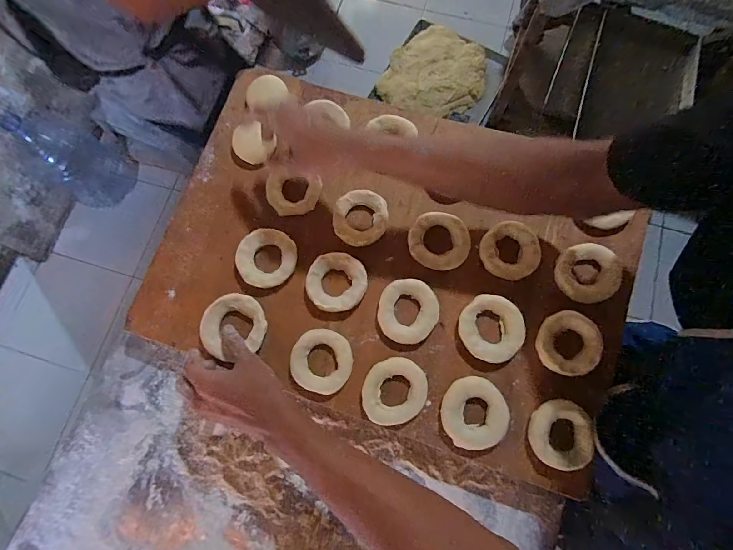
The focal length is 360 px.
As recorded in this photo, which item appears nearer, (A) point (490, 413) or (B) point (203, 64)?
(A) point (490, 413)

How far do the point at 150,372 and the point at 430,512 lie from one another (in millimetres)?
408

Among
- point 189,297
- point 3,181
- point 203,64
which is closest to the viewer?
point 189,297

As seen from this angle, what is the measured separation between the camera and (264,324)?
0.456 metres

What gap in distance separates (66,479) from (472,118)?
162.6 cm

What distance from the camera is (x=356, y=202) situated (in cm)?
49.0

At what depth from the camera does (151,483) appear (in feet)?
1.535

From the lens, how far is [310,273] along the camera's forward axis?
46.3 cm

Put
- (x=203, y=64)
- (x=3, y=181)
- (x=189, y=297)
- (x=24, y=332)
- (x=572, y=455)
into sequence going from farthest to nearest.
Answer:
1. (x=24, y=332)
2. (x=3, y=181)
3. (x=203, y=64)
4. (x=189, y=297)
5. (x=572, y=455)

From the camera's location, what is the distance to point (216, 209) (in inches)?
19.51

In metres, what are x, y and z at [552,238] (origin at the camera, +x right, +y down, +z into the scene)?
(0.250, -0.049, 0.491)

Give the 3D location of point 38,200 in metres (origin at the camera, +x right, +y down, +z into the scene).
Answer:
(-1.280, -0.292, 1.421)

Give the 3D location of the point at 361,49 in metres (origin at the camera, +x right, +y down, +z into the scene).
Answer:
(-0.014, -0.667, 1.079)

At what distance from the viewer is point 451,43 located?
1.548m

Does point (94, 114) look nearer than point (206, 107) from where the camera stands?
No

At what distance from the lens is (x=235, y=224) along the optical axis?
1.605 feet

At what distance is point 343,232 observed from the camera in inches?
18.85

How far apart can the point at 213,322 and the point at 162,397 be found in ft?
0.489

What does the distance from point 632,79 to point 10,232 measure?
2257 millimetres

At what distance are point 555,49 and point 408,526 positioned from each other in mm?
1357

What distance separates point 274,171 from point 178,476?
0.417 meters

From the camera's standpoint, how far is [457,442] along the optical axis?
0.415 m

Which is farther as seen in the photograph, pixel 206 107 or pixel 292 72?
pixel 292 72
